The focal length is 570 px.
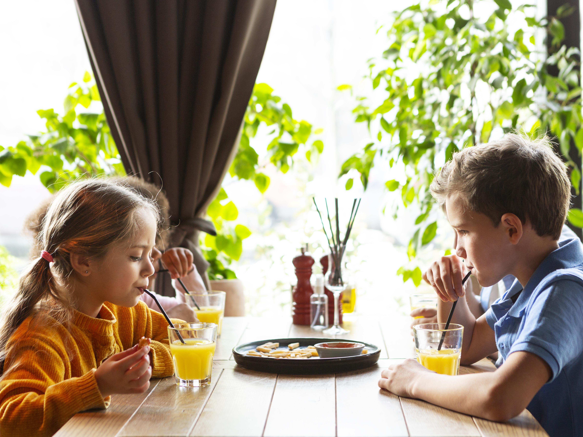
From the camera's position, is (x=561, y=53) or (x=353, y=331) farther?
(x=561, y=53)

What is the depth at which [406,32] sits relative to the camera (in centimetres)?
270

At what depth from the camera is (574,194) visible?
301 cm

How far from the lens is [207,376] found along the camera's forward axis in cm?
122

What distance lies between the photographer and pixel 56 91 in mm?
3233

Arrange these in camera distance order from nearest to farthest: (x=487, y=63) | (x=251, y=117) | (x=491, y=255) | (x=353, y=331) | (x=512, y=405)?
(x=512, y=405) → (x=491, y=255) → (x=353, y=331) → (x=487, y=63) → (x=251, y=117)

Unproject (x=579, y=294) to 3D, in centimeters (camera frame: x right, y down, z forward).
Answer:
(55, 14, 108)

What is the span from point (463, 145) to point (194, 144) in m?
1.26

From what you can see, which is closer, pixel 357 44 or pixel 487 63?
pixel 487 63

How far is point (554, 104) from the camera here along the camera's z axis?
2554 millimetres

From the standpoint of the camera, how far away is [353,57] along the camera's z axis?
3.26 metres

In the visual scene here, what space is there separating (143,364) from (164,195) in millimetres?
1571

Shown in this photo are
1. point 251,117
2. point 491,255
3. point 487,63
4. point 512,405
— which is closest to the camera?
point 512,405

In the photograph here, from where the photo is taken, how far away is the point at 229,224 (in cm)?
329

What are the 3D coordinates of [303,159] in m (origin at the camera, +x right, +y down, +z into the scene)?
(0.07, -0.34, 3.32)

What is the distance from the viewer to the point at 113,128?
2.73m

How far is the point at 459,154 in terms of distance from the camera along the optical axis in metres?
1.35

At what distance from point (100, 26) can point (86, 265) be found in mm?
1709

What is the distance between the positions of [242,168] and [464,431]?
2.10 metres

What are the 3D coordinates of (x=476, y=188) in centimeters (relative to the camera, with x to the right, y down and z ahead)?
(41, -7, 125)

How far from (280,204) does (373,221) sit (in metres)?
0.56

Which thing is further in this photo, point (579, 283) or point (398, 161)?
point (398, 161)

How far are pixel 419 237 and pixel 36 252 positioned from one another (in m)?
1.93
